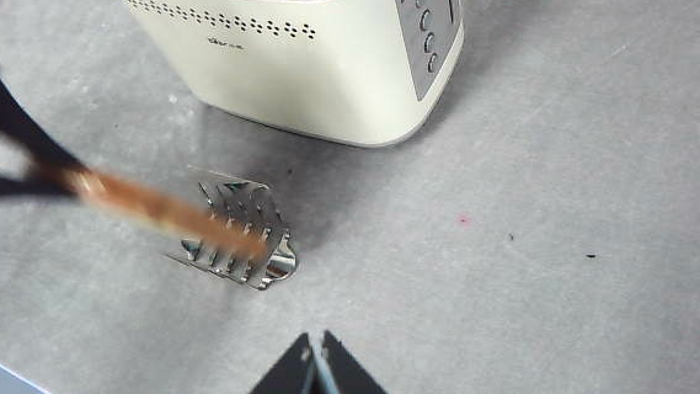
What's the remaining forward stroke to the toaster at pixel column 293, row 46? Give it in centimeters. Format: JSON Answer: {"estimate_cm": 28.9}
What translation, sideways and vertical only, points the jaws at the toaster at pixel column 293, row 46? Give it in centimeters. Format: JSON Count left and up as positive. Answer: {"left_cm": 1.6, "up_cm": 5.8}
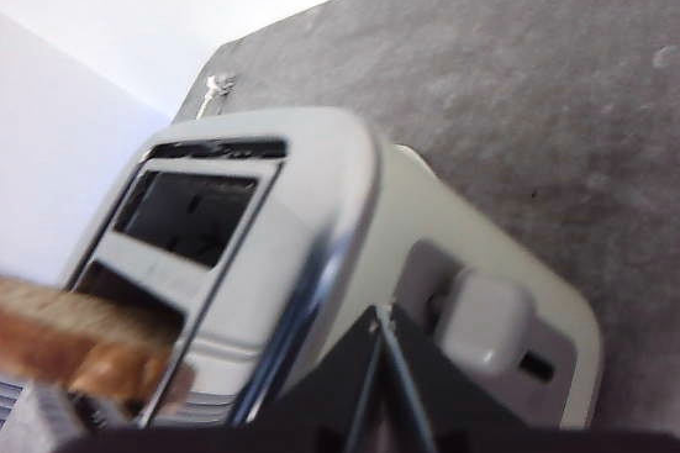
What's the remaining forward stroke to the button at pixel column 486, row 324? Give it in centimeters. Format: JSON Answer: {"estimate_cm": 3.7}
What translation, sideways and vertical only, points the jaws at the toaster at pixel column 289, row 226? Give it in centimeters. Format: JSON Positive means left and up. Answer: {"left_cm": 2.9, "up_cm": 0.7}
